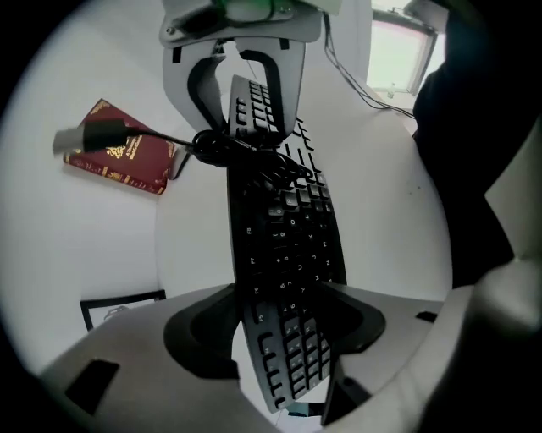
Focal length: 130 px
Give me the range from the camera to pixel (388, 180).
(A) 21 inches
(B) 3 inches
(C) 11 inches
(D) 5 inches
D
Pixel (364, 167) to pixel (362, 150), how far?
1 inch.
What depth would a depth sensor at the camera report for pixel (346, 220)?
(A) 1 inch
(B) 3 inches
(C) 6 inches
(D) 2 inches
C
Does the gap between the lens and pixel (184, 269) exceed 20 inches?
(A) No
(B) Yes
A
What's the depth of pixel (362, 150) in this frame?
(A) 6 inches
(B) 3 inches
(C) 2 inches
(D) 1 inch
A
